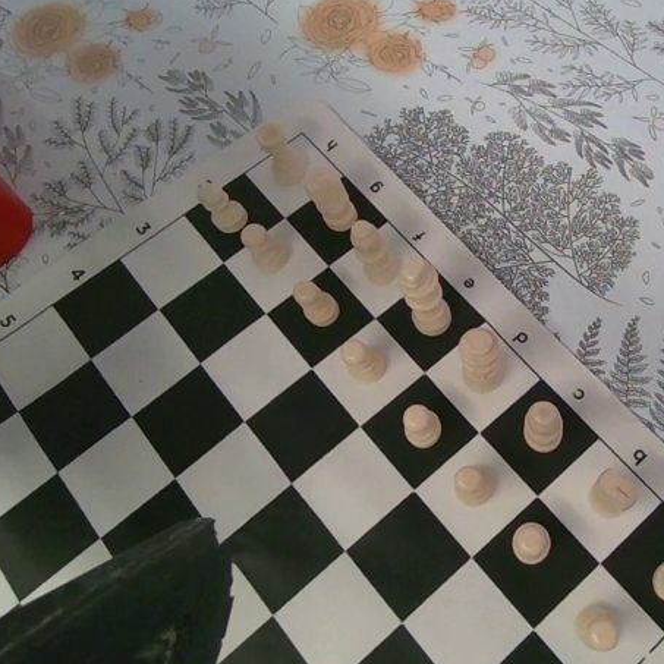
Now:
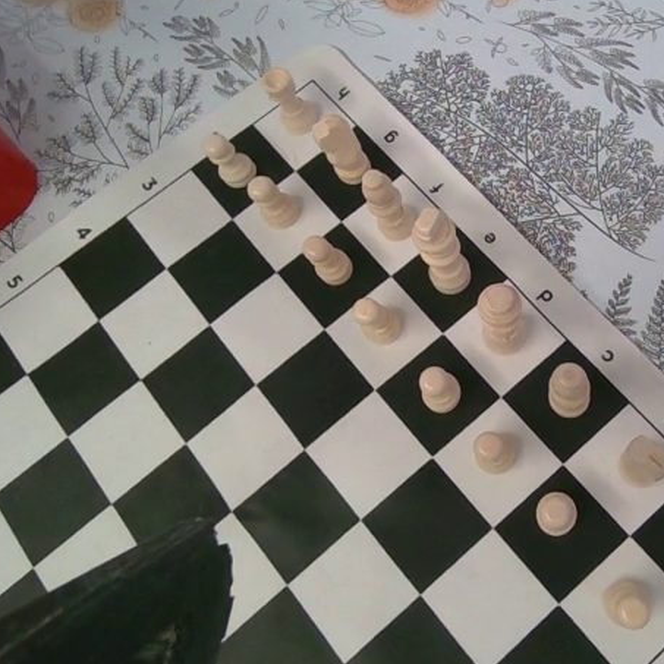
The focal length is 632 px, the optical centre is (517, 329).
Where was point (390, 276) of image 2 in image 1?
[375, 318]
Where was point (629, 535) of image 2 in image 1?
[599, 563]
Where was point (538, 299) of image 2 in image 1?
[514, 341]
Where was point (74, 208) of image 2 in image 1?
[68, 251]
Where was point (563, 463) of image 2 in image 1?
[538, 495]
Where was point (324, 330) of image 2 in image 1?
[311, 369]
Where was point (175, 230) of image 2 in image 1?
[168, 273]
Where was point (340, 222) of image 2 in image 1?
[328, 266]
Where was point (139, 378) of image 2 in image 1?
[130, 415]
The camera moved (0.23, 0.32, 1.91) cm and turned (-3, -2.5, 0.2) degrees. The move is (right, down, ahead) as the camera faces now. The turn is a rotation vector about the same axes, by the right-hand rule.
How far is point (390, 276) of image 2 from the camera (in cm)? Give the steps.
Match in image 1: (375, 318)
Lens distortion: small
With the camera's turn undone = (375, 318) rotated by (3, 2.5, -0.2) degrees = (403, 286)
Disparity in x = 403 − 390 = 13 px
Pixels from centre = 403 − 517 = -114 px
Depth = (focal length × move right − pixels from centre × move ahead) ÷ disparity = (632 × 0.23 − (-114) × 1.91) ÷ 13 = (145.36 − (-217.74)) ÷ 13 = 363.1 ÷ 13 = 27.9 cm
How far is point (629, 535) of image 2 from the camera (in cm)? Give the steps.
Match in image 1: (599, 563)
Lens distortion: small
With the camera's turn undone = (599, 563) rotated by (3, 2.5, -0.2) degrees = (626, 527)
Disparity in y = 527 − 535 = -8 px, too small to triangulate
Estimated depth ≈ 24.2 cm
